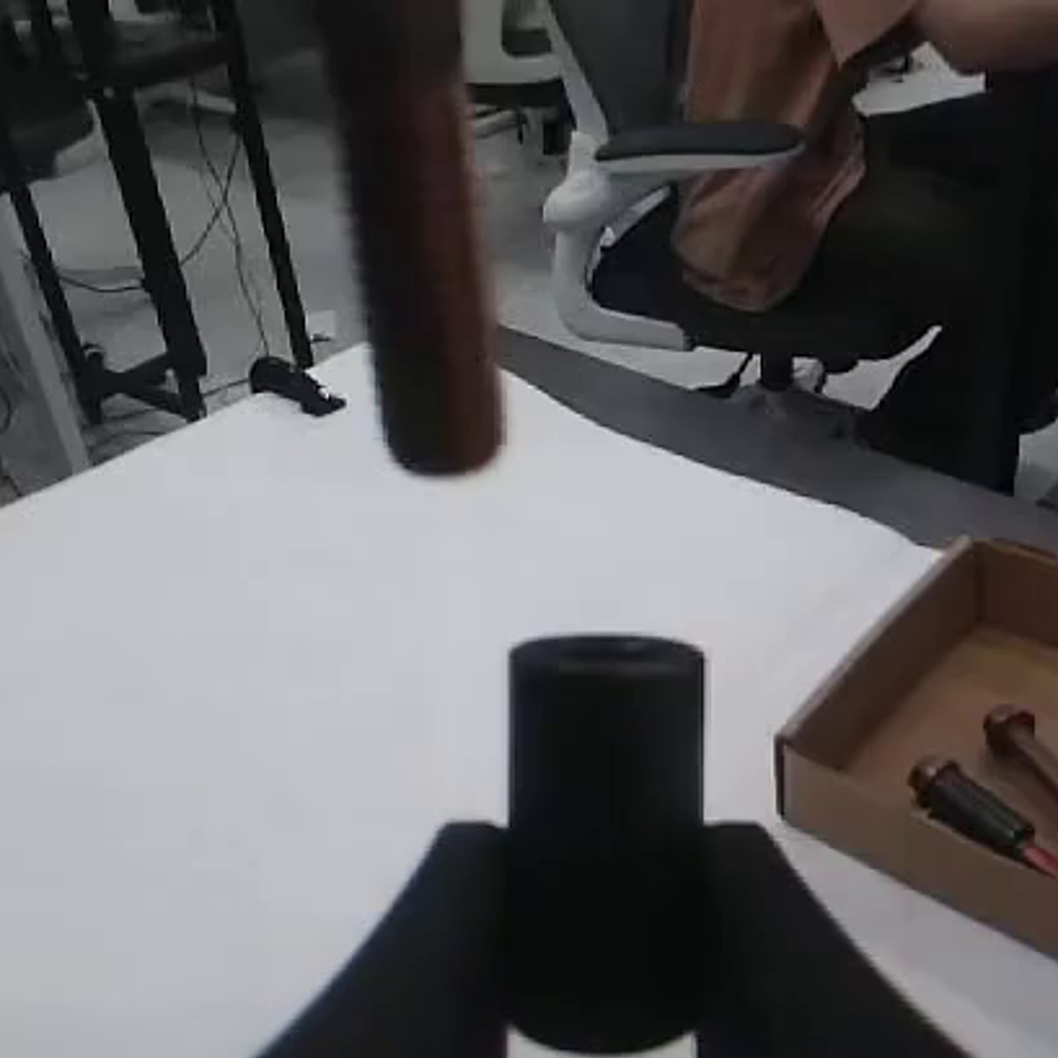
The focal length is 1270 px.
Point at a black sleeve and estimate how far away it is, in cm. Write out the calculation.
Location: (604, 842)
Edge pixels: (606, 635), (606, 1056)
Apparent size = 1056 - 635 = 421 px
Real size: about 3.7 cm
Depth = focal length * real size / apparent size = 1270 * 3.7 / 421 = 11.2 cm
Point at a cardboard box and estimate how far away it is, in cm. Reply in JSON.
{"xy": [1017, 904], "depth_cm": 40.8}
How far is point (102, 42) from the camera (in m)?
2.042
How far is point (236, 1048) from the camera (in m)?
0.407
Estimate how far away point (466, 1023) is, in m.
0.089
